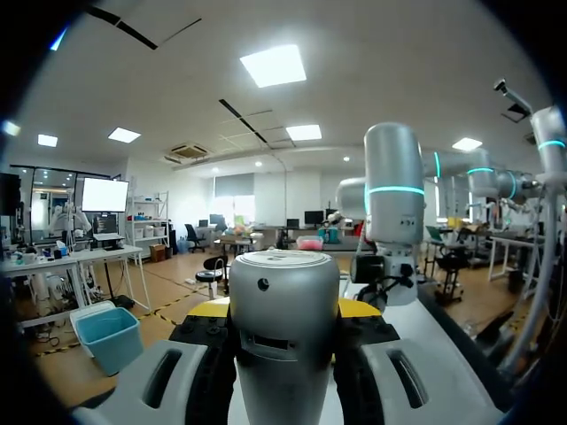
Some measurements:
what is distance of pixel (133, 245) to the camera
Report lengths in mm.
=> 3116 millimeters.
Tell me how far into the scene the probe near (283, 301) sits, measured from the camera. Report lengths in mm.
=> 67 millimeters.
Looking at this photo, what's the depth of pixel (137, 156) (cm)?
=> 334.0 centimeters.
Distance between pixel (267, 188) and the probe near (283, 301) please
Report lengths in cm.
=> 524.5 centimeters.
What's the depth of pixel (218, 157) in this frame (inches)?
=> 174.8 inches.
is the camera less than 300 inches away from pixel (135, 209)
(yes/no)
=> Yes.
